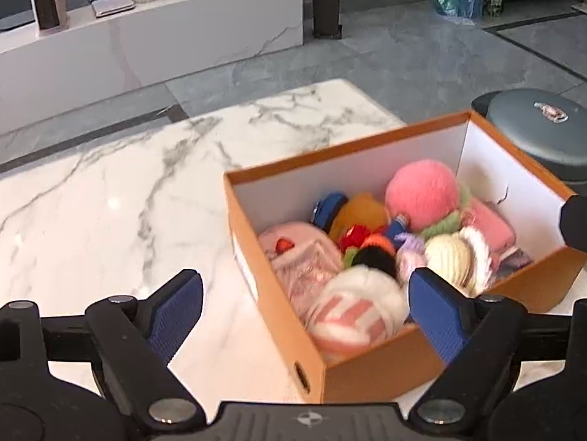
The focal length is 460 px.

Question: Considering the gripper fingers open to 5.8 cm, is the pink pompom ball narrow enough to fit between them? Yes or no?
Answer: no

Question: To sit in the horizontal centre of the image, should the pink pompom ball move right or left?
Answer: left

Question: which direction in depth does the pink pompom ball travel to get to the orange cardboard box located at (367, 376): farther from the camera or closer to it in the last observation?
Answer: closer

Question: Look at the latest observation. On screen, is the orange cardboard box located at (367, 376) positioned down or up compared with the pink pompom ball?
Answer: down

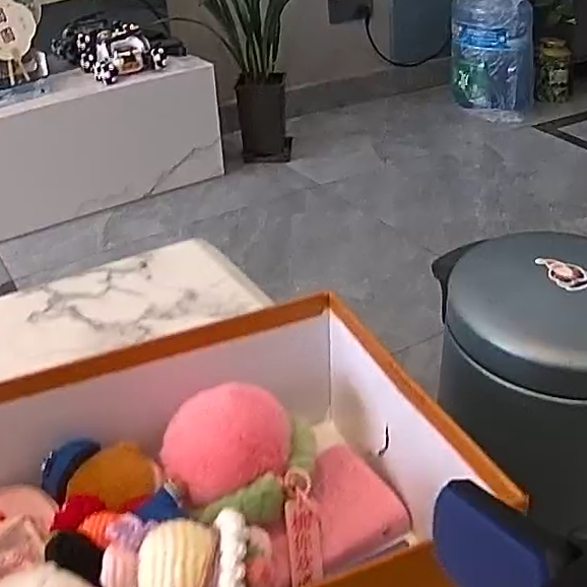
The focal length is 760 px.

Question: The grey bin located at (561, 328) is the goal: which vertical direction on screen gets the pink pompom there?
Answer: up

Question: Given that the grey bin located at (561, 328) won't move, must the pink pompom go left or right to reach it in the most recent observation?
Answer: right

